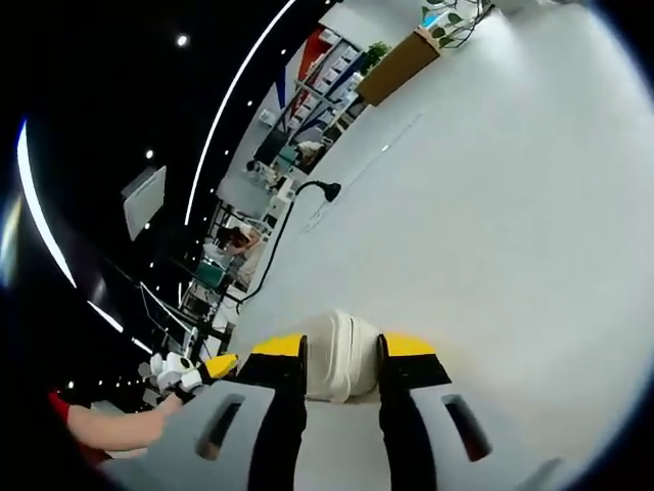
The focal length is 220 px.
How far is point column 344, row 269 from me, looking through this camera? approx. 22.3 centimeters
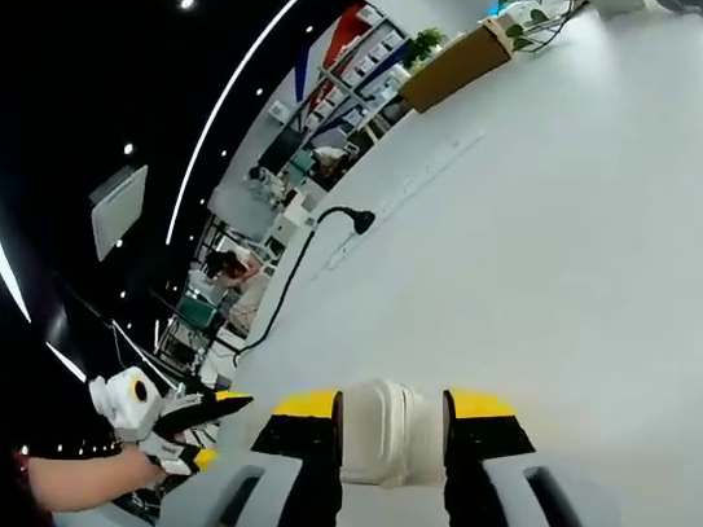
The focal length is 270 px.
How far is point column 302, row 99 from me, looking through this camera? approx. 503.2 centimeters
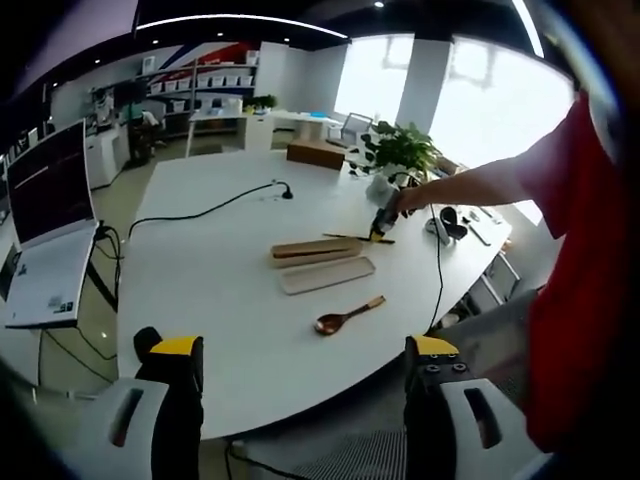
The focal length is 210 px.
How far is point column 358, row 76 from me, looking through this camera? approx. 311.3 centimeters
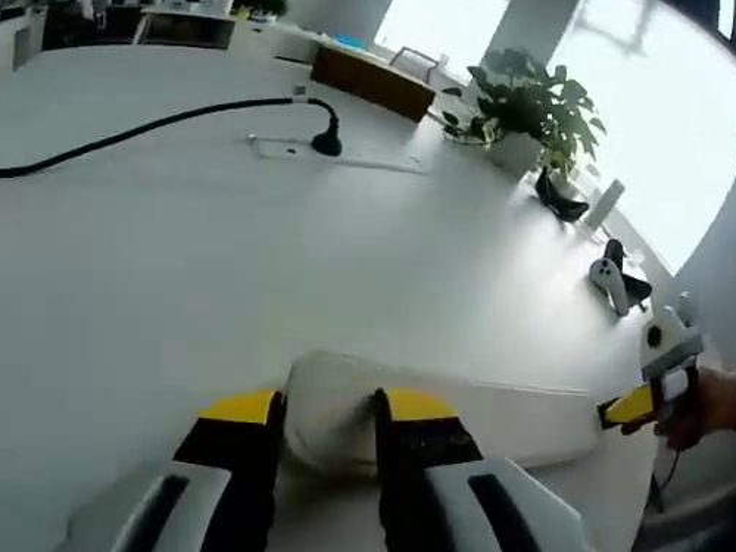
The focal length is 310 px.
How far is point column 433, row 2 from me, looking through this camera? approx. 252.5 centimeters
